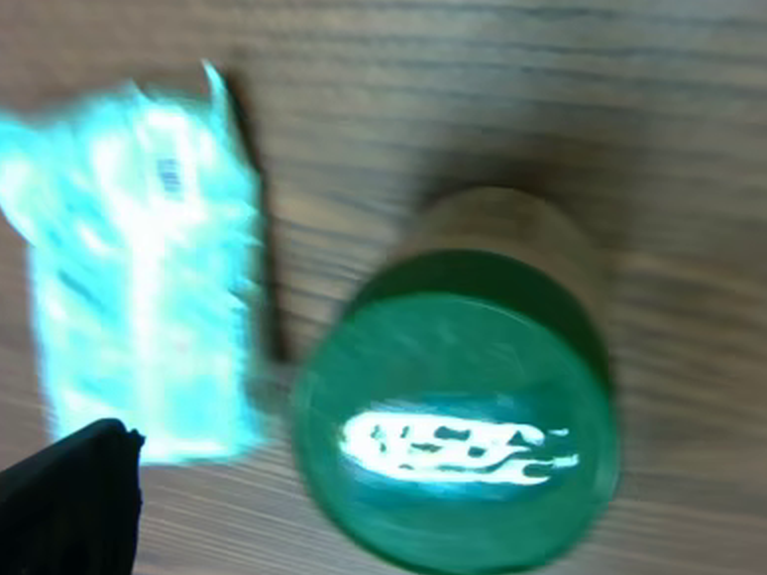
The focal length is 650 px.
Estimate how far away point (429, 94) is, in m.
0.192
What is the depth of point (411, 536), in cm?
11.2
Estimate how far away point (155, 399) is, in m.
0.199
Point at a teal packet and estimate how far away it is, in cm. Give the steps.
Position in the image: (121, 181)
Endpoints: (31, 295), (265, 251)
Size in the image = √((265 - 31)² + (295 - 251)²) = 238 px
True size ≈ 6.9 cm
Depth = focal length · true size / size in the image = 650 · 6.9 / 238 = 18.8 cm
